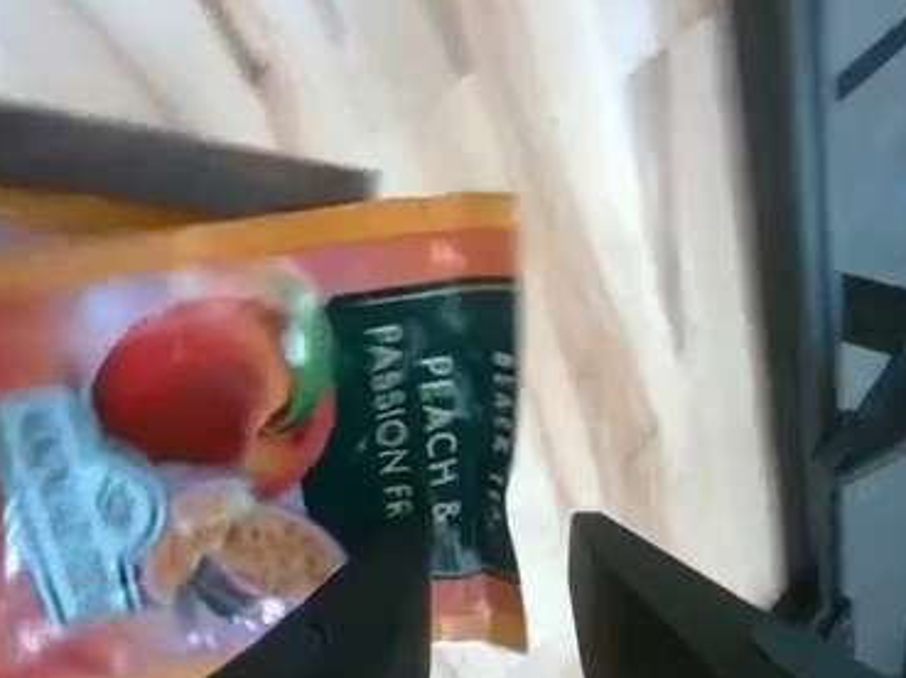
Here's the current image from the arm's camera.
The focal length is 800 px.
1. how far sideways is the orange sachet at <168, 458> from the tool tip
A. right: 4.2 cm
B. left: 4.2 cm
B. left: 4.2 cm
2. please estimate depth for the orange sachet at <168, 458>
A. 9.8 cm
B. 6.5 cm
A. 9.8 cm
